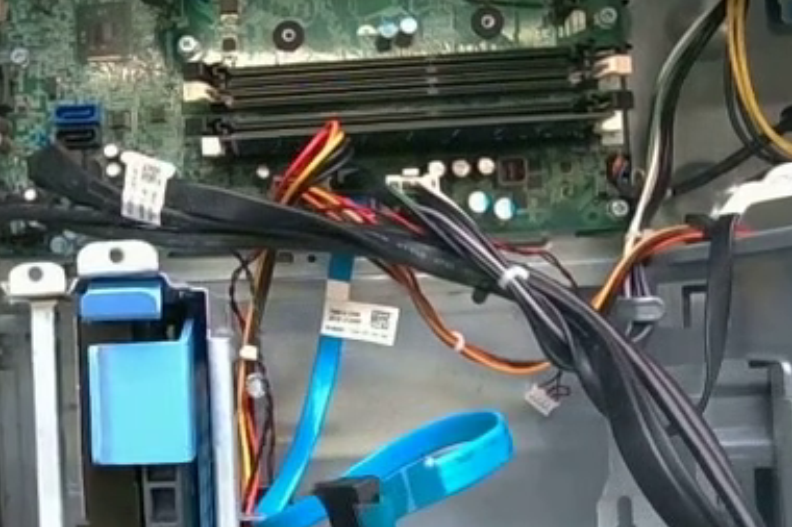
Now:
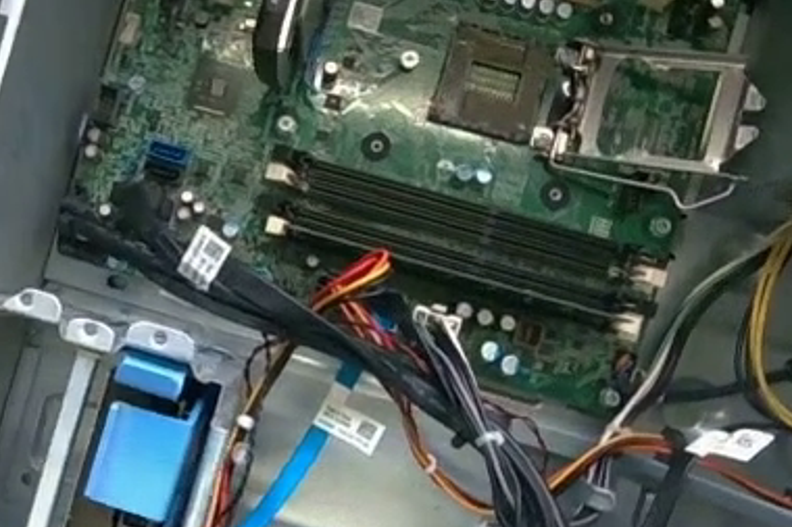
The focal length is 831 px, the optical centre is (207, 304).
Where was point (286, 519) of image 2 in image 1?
[326, 455]
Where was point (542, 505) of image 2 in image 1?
[594, 325]
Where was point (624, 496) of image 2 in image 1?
[670, 302]
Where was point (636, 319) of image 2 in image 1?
[616, 114]
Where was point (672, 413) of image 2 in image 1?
[685, 204]
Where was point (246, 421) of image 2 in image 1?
[250, 351]
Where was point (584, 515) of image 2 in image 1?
[637, 331]
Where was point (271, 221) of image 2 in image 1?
[206, 143]
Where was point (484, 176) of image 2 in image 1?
[409, 26]
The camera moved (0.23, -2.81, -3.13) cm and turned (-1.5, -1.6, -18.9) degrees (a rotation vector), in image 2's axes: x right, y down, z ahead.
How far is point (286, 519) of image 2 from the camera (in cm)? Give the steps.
Same point in image 1: (326, 455)
Lens distortion: small
Without the rotation = (326, 455) rotated by (1.5, 1.6, 18.9) degrees = (297, 468)
Shift in y = 468 - 519 = -51 px
Pixels from centre = 468 - 304 = 164 px
Depth = (focal length * move down - pixels from centre * move ahead) / shift = (831 * (-2.81) - 164 * (-3.13)) / (-51) = (-2335.11 - (-513.32)) / (-51) = -1821.79 / (-51) = 35.7 cm
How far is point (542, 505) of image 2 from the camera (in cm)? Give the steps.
Same point in image 1: (594, 325)
Lens distortion: small
Without the rotation = (594, 325) rotated by (1.5, 1.6, 18.9) degrees = (597, 433)
Shift in y = 433 - 505 = -72 px
Pixels from centre = 433 - 304 = 129 px
Depth = (focal length * move down - pixels from centre * move ahead) / shift = (831 * (-2.81) - 129 * (-3.13)) / (-72) = (-2335.11 - (-403.77)) / (-72) = -1931.34 / (-72) = 26.8 cm
